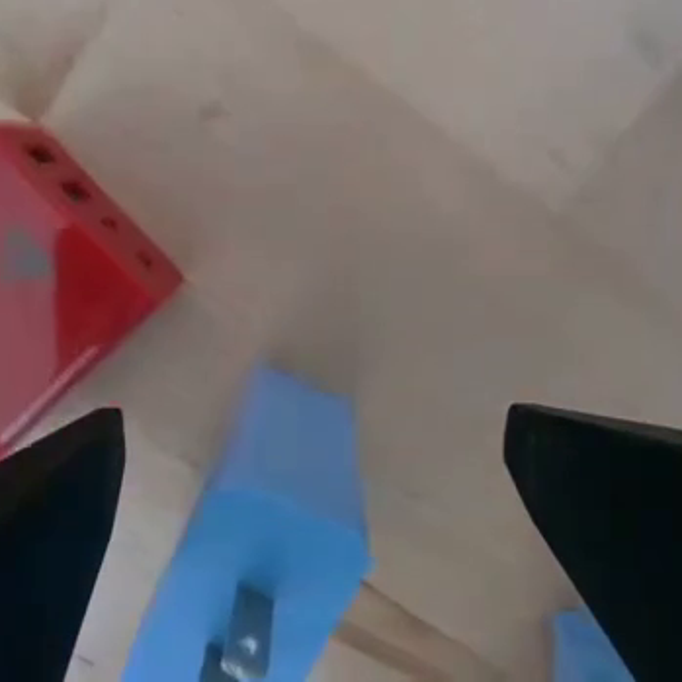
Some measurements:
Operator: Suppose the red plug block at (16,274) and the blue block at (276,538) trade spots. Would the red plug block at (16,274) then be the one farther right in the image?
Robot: yes
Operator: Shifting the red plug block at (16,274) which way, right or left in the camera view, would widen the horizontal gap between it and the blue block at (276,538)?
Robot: left
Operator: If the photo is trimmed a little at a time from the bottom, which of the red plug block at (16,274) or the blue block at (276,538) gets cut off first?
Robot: the blue block
